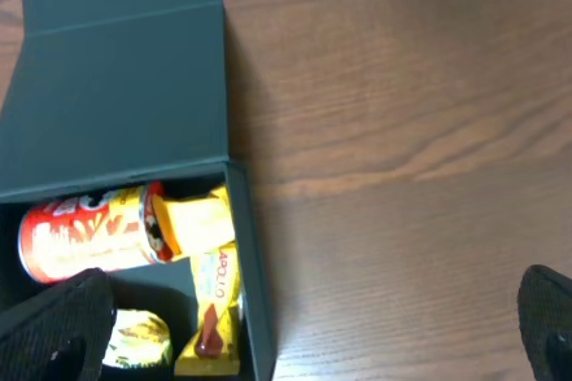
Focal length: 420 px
Prompt: If the gripper moved a little to the left in this view, would it get closer to the lid?
a. no
b. yes
Response: b

Prompt: Suppose the lid gets packed so it sits right over the yellow chocolate packet at (206,359). In the photo, does the lid move left or right?
a. right
b. left
Response: a

Prompt: Turn the image a quarter turn counterclockwise. Which of the lid or the yellow chocolate packet at (206,359) would then be further left?
a. the yellow chocolate packet
b. the lid
Response: b

